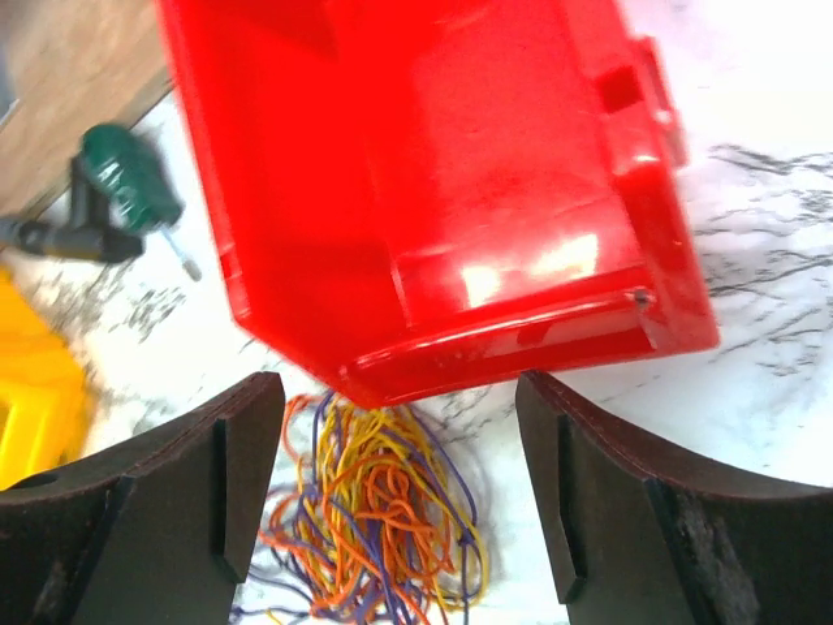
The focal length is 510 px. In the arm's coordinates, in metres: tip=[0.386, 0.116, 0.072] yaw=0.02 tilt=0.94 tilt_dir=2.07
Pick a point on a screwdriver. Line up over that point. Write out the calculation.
Screwdriver: at (122, 166)
Going straight down, the gripper lands at: (421, 376)
Error right in the picture ≈ -0.187 m
Error up in the picture ≈ 0.090 m
Picture right, in the arm's axes = (cos(yaw), sin(yaw)) = (cos(0.02), sin(0.02)) = (1.000, 0.020)
Picture up, in the arm's axes = (-sin(yaw), cos(yaw)) = (-0.020, 1.000)
Move = error right × picture right + error up × picture up = -0.187 × (1.000, 0.020) + 0.090 × (-0.020, 1.000) = (-0.189, 0.086) m
Goal = tip + move = (0.386, 0.116) + (-0.189, 0.086) = (0.197, 0.202) m
Distance to move = √((-0.189)² + 0.086²) = 0.208 m
Lined up to begin with (within 0.02 m)? 0.208 ≥ 0.02, so no
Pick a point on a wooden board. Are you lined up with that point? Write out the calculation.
Wooden board: at (85, 57)
Going straight down, the gripper lands at: (421, 376)
Error right in the picture ≈ -0.238 m
Error up in the picture ≈ 0.160 m
Picture right, in the arm's axes = (cos(yaw), sin(yaw)) = (cos(0.02), sin(0.02)) = (1.000, 0.020)
Picture up, in the arm's axes = (-sin(yaw), cos(yaw)) = (-0.020, 1.000)
Move = error right × picture right + error up × picture up = -0.238 × (1.000, 0.020) + 0.160 × (-0.020, 1.000) = (-0.241, 0.155) m
Goal = tip + move = (0.386, 0.116) + (-0.241, 0.155) = (0.145, 0.271) m
Distance to move = √((-0.241)² + 0.155²) = 0.287 m
Lined up (within 0.02 m)? 0.287 ≥ 0.02, so no
